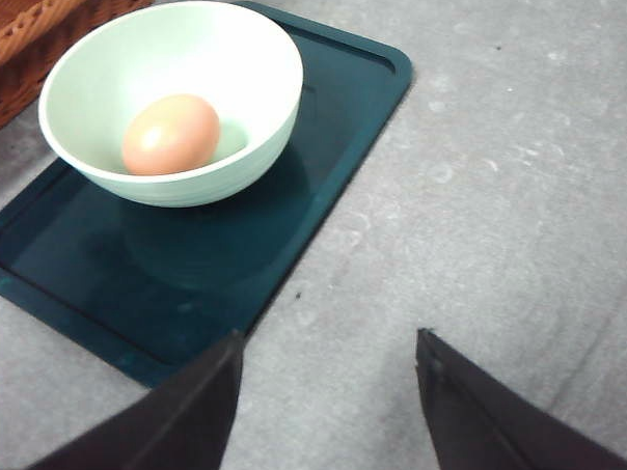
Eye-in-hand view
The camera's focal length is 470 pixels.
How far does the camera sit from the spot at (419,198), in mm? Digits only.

274

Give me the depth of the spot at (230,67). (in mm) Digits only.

288

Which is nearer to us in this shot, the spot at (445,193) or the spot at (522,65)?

spot at (445,193)

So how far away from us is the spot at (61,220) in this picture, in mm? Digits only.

272

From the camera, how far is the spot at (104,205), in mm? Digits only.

276

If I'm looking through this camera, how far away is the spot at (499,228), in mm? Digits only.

262

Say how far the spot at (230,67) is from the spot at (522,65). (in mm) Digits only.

202

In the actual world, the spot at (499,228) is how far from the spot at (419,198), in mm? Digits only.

47

